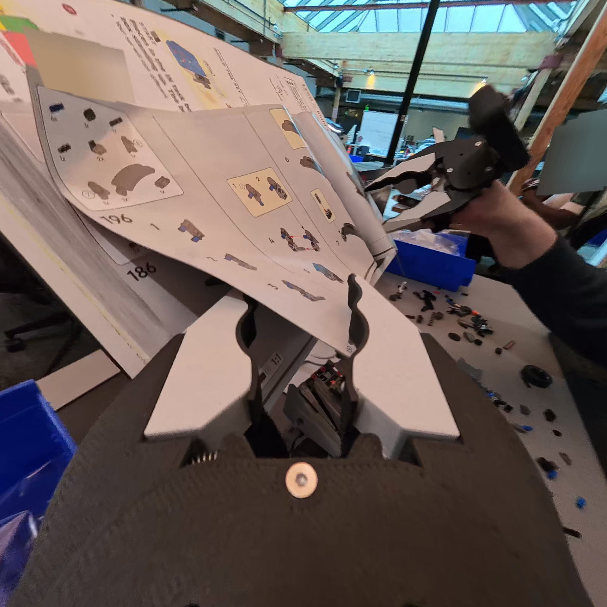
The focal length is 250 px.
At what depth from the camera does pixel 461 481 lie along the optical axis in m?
0.05

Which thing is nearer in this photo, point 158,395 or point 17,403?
point 158,395

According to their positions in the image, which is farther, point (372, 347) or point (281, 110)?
point (281, 110)

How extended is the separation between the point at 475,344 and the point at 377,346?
0.56m

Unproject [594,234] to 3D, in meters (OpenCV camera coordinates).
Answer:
(1.885, -0.445, 1.648)

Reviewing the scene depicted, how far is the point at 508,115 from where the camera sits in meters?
0.25

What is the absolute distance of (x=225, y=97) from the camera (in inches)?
9.35

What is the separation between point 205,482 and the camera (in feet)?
0.16

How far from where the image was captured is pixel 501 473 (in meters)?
0.05

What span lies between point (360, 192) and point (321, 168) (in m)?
0.07

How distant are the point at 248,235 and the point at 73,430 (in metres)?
0.31

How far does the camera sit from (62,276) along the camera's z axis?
12.4cm

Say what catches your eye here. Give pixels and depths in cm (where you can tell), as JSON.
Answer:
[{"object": "poster", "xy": [183, 56], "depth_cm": 21.4}, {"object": "instruction booklet", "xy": [210, 183], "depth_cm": 17.2}, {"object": "table", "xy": [512, 298]}]

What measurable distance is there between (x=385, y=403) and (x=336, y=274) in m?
0.17

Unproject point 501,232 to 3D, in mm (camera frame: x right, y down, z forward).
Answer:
(286, -103, 367)

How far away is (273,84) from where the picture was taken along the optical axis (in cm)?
32.2

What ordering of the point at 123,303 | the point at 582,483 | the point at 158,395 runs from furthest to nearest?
the point at 582,483 > the point at 123,303 > the point at 158,395

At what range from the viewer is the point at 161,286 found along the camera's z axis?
0.459 ft
